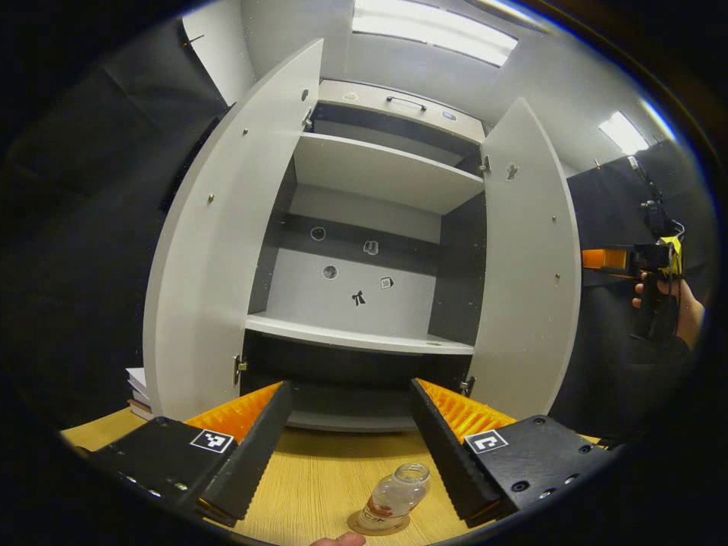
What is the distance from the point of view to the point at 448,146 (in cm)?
59.5

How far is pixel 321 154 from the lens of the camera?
1.680ft

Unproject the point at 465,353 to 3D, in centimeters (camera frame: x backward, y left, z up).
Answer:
(-44.1, -21.1, -18.4)

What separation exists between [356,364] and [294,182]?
61.3cm

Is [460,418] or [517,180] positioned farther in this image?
[517,180]

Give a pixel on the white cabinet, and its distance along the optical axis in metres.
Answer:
(368, 257), 0.687 metres

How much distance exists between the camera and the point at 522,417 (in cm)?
25.7

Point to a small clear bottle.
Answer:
[393,496]

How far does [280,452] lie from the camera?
14.11 inches

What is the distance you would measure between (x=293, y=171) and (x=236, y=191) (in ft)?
1.293

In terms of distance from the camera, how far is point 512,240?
0.406 metres

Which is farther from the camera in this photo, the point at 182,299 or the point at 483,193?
the point at 483,193

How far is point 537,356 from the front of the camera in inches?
11.23

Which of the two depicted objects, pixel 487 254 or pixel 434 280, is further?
pixel 434 280

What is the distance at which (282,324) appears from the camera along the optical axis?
41.4 centimetres

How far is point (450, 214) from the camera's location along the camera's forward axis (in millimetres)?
699

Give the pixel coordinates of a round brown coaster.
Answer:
(359, 523)

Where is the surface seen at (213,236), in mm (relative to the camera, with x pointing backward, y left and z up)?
(-201, 146, 42)

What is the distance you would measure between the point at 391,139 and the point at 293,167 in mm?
303

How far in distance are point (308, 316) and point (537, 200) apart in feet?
2.070
